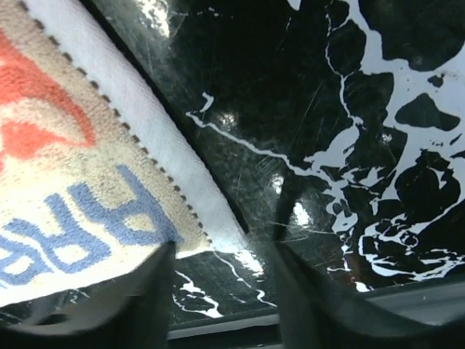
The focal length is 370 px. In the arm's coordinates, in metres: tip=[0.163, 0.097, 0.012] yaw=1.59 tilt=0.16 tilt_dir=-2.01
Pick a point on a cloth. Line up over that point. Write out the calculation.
Cloth: at (61, 171)
Spot straight below the gripper: (225, 242)
Offset right in the image: about -0.056 m
Offset up in the image: about 0.037 m
Image right, in the arm's axes = (cos(yaw), sin(yaw)) = (cos(1.59), sin(1.59)) = (-0.019, 1.000)
Image up, in the arm's axes = (-sin(yaw), cos(yaw)) = (-1.000, -0.019)
Move = offset right * image right + offset up * image up = -0.056 * (-0.019, 1.000) + 0.037 * (-1.000, -0.019) = (-0.036, -0.057) m
Goal = tip + move = (0.163, 0.097) + (-0.036, -0.057) = (0.127, 0.040) m
Distance to move = sqrt((-0.036)^2 + (-0.057)^2) = 0.067 m
Lined up already (within 0.02 m)? 0.067 >= 0.02, so no
